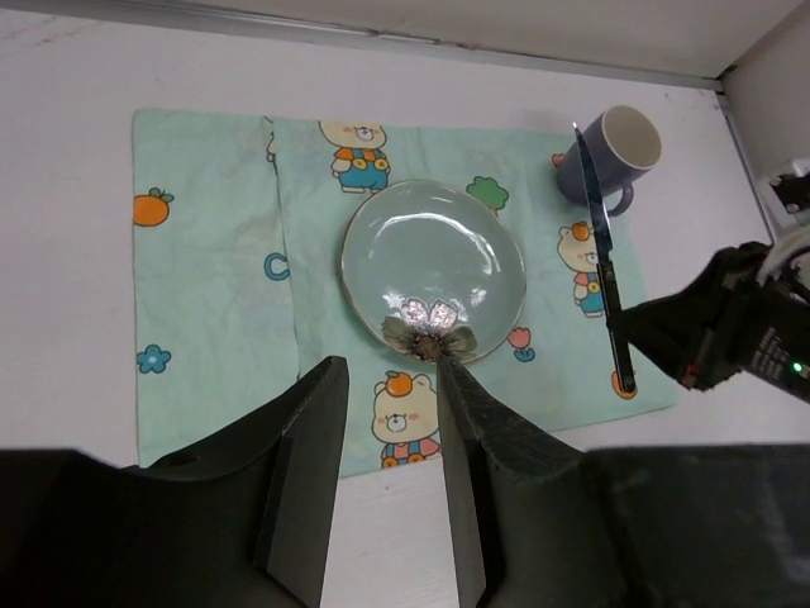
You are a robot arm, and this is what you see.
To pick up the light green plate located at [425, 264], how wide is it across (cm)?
Around 20.1 cm, I'd say.

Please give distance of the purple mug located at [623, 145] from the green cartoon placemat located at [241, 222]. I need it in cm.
That's roughly 41.6 cm.

